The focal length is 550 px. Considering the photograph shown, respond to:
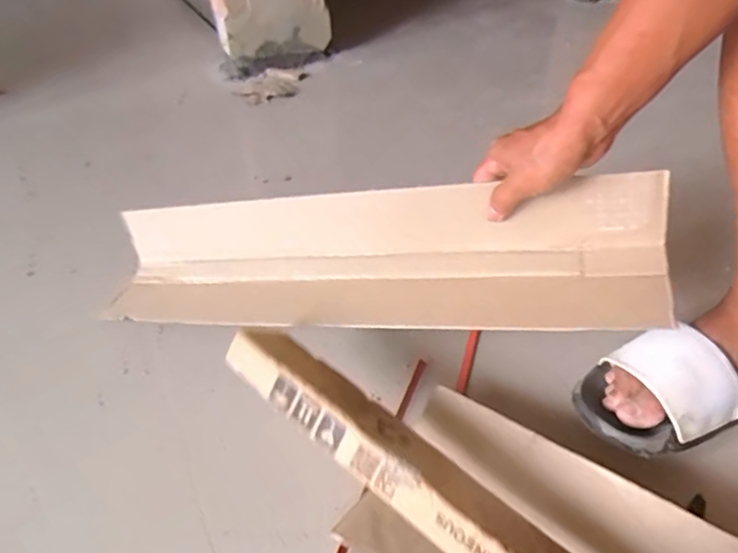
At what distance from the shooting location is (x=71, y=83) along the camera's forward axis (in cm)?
122.0

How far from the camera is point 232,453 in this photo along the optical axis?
0.517 meters

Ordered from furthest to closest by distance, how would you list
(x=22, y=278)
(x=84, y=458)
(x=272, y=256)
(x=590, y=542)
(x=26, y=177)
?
1. (x=26, y=177)
2. (x=22, y=278)
3. (x=272, y=256)
4. (x=84, y=458)
5. (x=590, y=542)

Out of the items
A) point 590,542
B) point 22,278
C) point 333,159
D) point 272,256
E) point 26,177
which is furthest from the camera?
point 333,159

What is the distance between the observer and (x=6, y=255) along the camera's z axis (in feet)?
2.451

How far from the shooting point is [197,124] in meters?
1.055

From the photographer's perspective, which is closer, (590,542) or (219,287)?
(590,542)

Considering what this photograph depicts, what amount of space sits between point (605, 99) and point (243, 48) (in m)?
0.924

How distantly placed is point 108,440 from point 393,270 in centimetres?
32.9

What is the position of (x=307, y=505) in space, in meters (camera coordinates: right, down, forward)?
(-0.053, 0.199, 0.474)

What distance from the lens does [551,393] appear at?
0.552 m

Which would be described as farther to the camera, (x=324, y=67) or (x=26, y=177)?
(x=324, y=67)

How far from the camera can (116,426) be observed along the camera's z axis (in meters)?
0.551

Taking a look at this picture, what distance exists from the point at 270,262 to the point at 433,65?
81.5 cm

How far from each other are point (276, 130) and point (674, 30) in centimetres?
83.2

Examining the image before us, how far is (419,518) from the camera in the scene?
0.391 m

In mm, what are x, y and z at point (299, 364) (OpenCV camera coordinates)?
(-61, 77, 477)

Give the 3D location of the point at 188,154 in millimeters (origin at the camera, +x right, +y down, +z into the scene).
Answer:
(-334, -225, 1013)

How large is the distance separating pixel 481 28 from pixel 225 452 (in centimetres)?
122.7

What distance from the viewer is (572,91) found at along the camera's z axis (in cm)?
41.4

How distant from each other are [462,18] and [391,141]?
50.0cm

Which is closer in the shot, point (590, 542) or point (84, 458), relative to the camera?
point (590, 542)

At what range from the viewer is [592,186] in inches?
18.99
